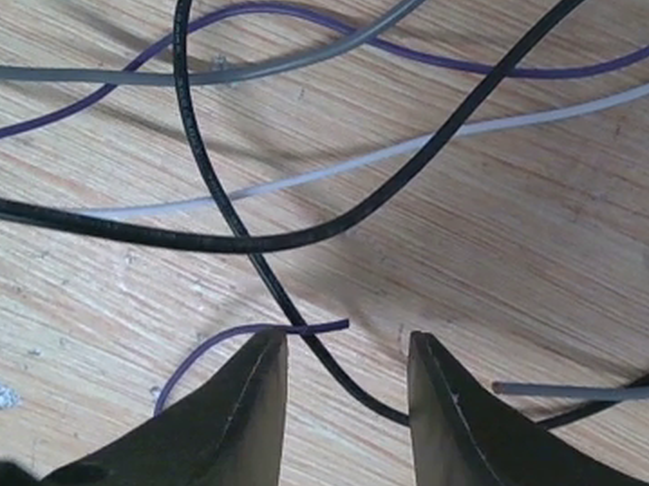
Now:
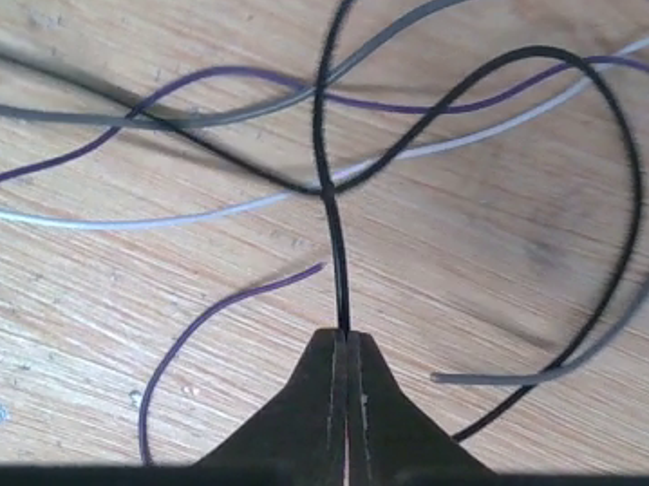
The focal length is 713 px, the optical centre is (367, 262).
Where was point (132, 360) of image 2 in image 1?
[152, 354]
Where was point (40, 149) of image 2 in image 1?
[36, 102]
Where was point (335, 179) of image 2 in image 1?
[397, 157]
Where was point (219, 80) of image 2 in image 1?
[251, 20]
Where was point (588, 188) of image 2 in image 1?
out of view
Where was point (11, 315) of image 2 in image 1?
[16, 294]
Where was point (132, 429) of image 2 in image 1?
hidden
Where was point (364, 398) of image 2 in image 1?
on the gripper
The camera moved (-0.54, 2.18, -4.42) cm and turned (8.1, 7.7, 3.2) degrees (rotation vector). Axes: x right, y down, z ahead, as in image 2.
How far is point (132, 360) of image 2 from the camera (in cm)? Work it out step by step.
In image 1: (152, 354)
Lens distortion: small
With the camera's turn undone = (152, 354) rotated by (-8.1, -7.7, -3.2) degrees = (43, 483)
Parallax in y = 483 - 360 = 123 px
Pixels from centre = 483 - 262 = 221 px
Depth = (focal length * move down - pixels from centre * move ahead) / parallax = (713 * 2.18 - 221 * (-4.42)) / 123 = (1554.34 - (-976.82)) / 123 = 2531.16 / 123 = 20.6 cm
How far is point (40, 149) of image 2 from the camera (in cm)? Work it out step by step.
In image 1: (36, 102)
Lens distortion: small
With the camera's turn undone = (36, 102) rotated by (-8.1, -7.7, -3.2) degrees = (-87, 220)
Parallax in x = -87 - 40 = -127 px
Pixels from centre = -87 - 367 = -454 px
Depth = (focal length * move right - pixels from centre * move ahead) / parallax = (713 * (-0.54) - (-454) * (-4.42)) / (-127) = (-385.02 - 2006.68) / (-127) = -2391.7 / (-127) = 18.8 cm
